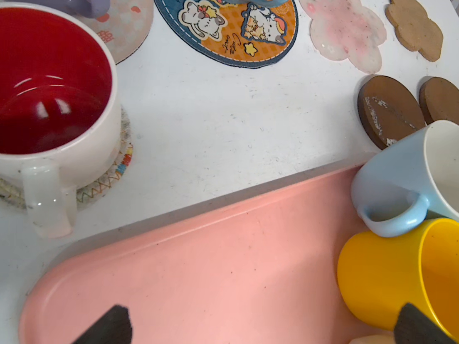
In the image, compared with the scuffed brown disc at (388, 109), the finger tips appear lower.
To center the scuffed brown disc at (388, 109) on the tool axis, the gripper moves 0.169 m to the right and 0.027 m down.
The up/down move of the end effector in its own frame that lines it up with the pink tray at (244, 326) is 0.128 m down.
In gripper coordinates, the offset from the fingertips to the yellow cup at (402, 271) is 0.107 m to the right, 0.080 m down and 0.091 m forward.
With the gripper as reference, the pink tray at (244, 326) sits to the left.
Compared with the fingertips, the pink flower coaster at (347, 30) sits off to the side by 0.123 m to the right.
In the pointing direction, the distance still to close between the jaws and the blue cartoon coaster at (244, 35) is 0.285 m.
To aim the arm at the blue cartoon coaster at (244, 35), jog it 0.019 m to the left and 0.059 m up.
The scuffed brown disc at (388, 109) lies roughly 0.341 m from the fingertips.
